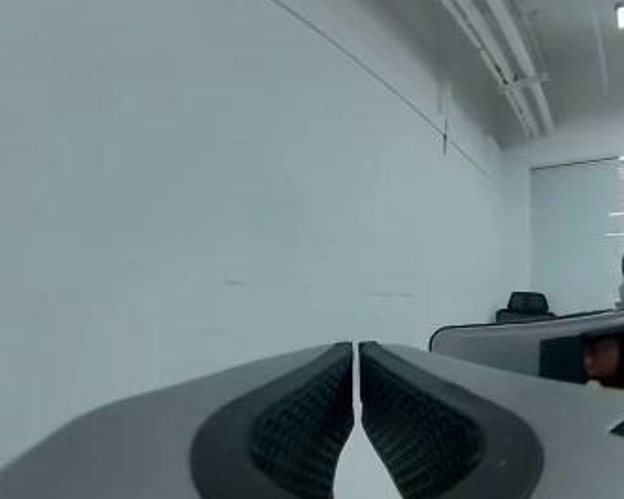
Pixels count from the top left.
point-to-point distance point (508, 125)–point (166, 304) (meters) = 2.6
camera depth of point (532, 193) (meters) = 1.8
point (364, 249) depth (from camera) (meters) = 1.1
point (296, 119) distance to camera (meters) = 0.9
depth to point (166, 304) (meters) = 0.8
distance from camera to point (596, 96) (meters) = 1.3
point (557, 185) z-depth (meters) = 1.7
